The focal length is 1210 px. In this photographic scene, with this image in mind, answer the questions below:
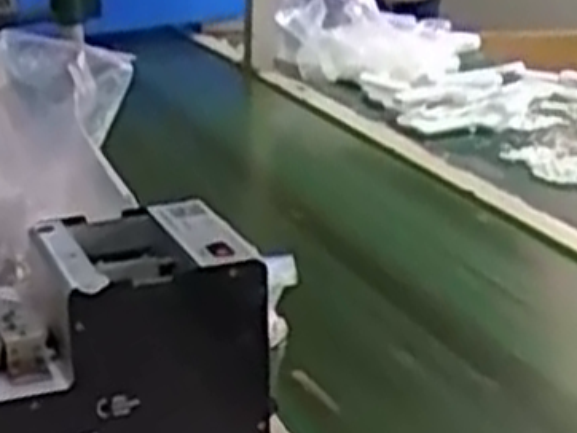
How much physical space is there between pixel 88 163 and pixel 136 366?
0.263 meters

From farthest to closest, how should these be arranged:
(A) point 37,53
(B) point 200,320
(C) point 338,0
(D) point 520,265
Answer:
(C) point 338,0 > (D) point 520,265 > (A) point 37,53 > (B) point 200,320

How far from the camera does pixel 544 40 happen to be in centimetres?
241.8

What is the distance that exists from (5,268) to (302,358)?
263 millimetres

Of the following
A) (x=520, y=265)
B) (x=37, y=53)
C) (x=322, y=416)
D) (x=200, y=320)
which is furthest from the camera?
(x=520, y=265)

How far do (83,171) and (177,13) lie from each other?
1363mm

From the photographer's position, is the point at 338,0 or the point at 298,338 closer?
the point at 298,338

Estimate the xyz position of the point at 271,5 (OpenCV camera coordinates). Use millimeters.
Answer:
(-29, -344, 2020)

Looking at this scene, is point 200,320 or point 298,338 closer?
point 200,320

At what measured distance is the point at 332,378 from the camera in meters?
0.929

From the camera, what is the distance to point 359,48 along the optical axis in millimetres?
2055

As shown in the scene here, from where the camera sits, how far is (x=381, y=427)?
86.2 centimetres

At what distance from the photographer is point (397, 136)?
168.4 cm

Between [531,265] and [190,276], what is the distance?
1.786ft

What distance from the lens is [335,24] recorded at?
2.042 m

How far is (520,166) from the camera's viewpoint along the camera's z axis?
1.495 metres

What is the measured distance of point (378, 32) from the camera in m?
2.104

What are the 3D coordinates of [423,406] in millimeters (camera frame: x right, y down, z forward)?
(97, 137, 878)

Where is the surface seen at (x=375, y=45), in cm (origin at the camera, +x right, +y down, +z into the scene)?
(14.3, -28.5, 208.5)

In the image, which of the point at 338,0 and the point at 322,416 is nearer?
the point at 322,416

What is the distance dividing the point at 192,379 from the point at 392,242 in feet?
1.367

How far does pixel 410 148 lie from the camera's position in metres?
1.621

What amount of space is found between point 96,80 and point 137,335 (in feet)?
1.205
